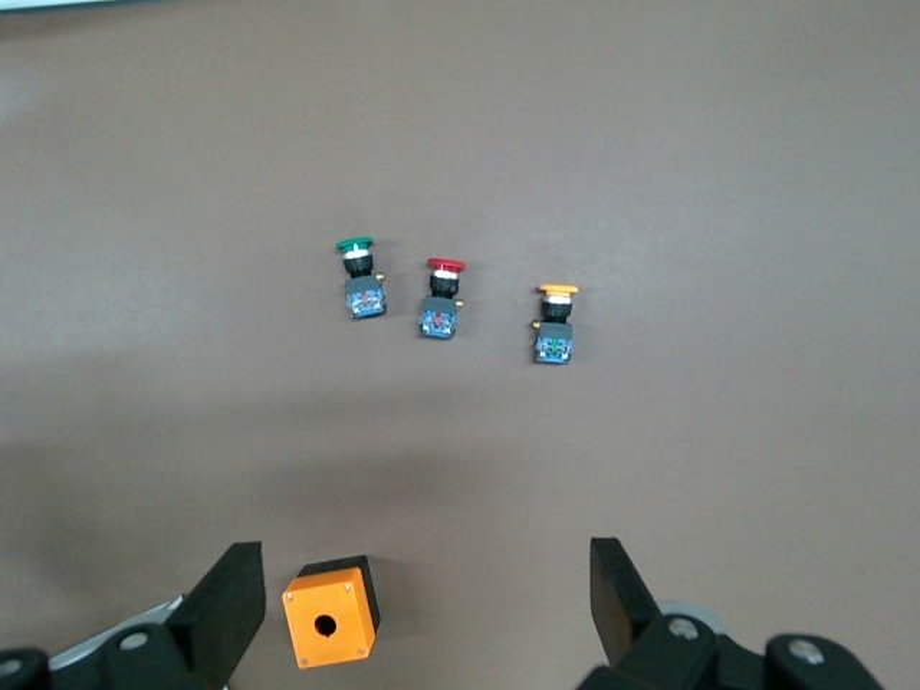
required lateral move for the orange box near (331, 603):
left
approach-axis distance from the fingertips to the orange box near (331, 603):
35 centimeters
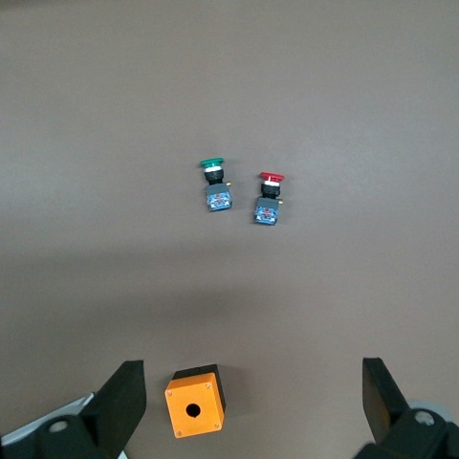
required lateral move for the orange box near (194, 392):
left
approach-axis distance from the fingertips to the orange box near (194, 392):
36 centimeters
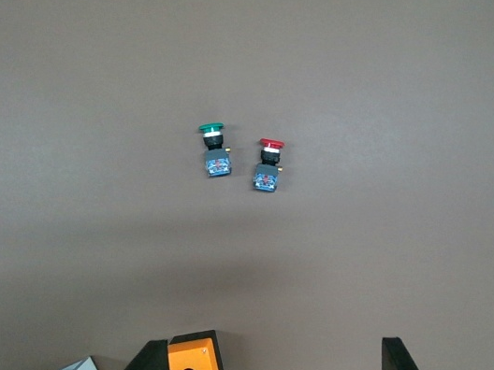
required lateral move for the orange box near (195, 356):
left
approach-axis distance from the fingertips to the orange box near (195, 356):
36 centimeters
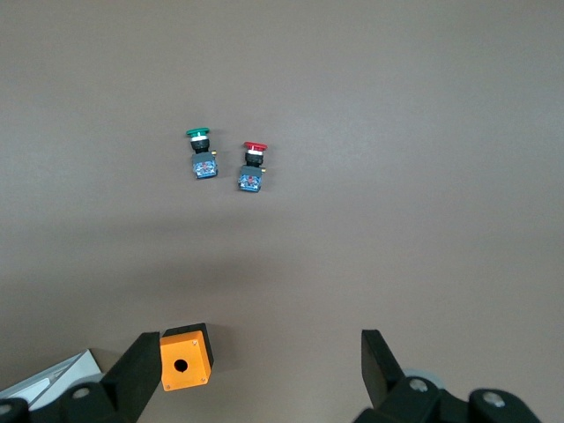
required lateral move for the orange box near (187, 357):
left
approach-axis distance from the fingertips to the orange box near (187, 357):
36 centimeters
